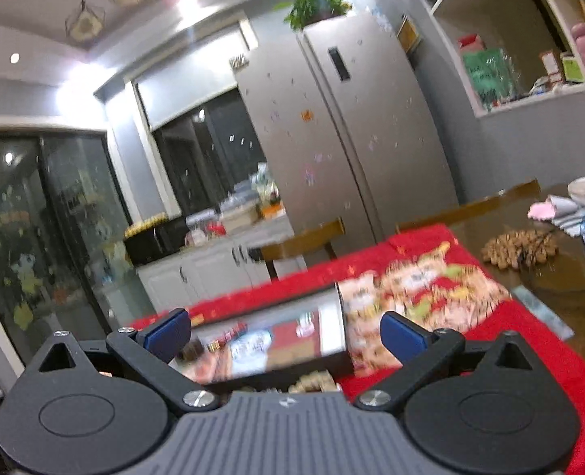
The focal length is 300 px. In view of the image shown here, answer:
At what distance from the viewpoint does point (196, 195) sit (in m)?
2.516

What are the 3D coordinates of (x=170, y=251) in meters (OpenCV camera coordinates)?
(-0.918, 0.106, 2.138)

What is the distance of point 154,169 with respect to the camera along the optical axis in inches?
94.68

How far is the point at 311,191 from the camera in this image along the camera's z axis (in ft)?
5.094

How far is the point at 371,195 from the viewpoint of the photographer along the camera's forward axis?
1.520 m

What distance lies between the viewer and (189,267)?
212.0 centimetres

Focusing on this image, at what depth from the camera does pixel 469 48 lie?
2.997 ft

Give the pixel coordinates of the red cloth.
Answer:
(535,346)

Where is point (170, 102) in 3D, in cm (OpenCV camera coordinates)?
(-106.7, -118.2, 230.1)

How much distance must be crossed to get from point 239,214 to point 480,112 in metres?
1.619

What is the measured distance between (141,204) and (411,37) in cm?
247.9

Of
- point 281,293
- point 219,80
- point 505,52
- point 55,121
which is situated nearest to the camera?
point 281,293

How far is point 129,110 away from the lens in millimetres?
2310

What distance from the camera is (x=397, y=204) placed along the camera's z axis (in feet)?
4.955

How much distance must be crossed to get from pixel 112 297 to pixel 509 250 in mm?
2450

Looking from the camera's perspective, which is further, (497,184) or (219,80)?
(219,80)

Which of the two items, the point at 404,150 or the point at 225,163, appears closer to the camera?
the point at 404,150

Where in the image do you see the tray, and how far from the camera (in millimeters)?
(284, 370), 323 millimeters

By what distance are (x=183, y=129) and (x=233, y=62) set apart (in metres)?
1.136
